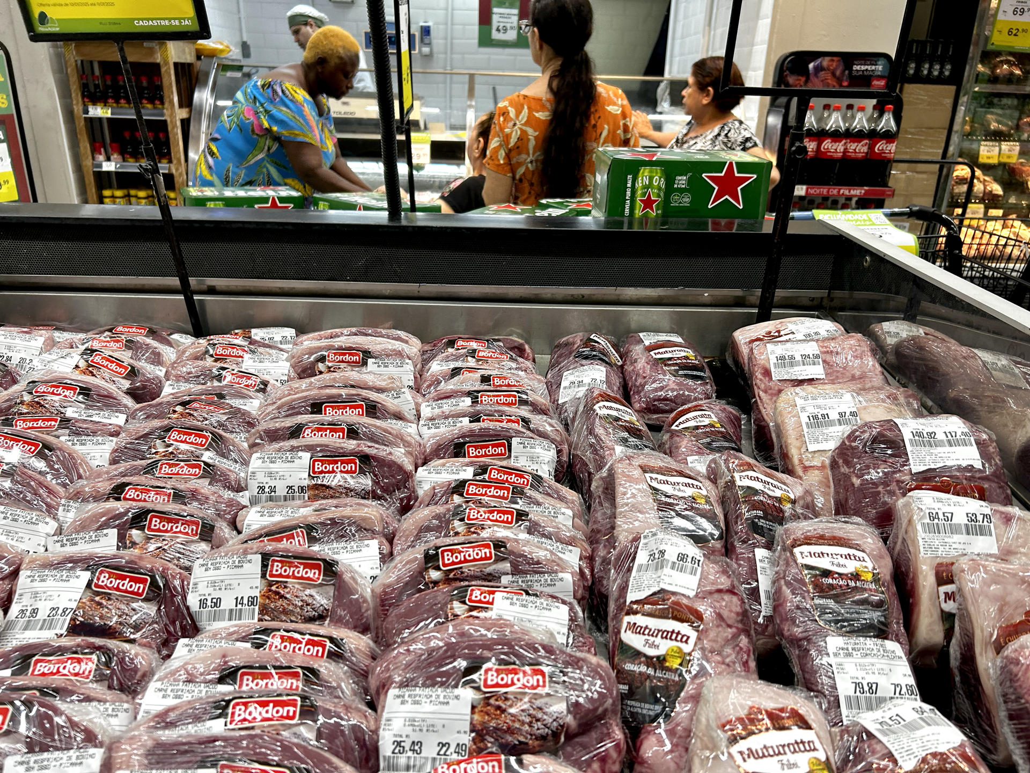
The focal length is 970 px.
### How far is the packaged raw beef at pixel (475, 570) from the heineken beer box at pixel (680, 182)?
About 3.3 ft apart.

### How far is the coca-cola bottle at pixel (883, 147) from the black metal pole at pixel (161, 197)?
About 8.3 ft apart.

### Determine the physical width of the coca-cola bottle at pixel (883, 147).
Probably around 0.3 ft.

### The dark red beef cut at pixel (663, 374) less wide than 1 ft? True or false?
True

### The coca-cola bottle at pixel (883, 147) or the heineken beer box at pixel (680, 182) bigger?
The heineken beer box is physically larger.

